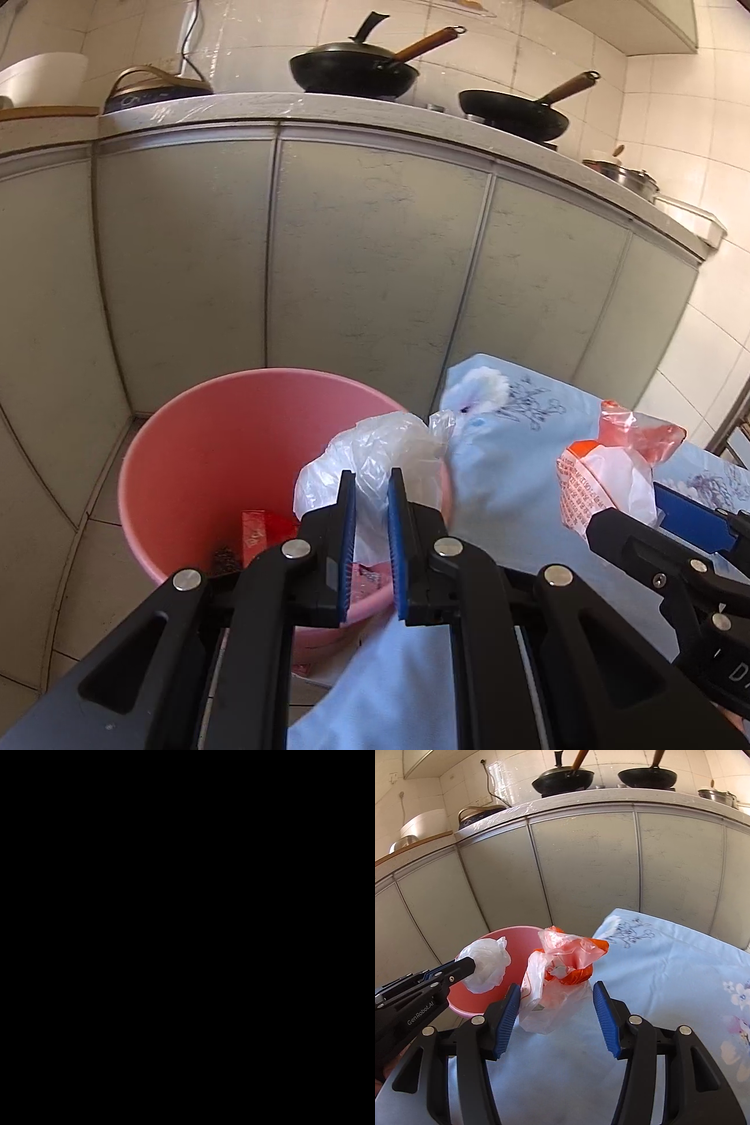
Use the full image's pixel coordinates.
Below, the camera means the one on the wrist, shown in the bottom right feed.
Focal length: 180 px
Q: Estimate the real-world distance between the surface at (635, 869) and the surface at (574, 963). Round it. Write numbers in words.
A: sixty-two centimetres
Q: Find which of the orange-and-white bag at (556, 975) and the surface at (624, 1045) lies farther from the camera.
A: the orange-and-white bag at (556, 975)
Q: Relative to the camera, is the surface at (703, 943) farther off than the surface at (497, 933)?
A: no
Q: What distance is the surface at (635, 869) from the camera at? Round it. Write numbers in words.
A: sixty centimetres
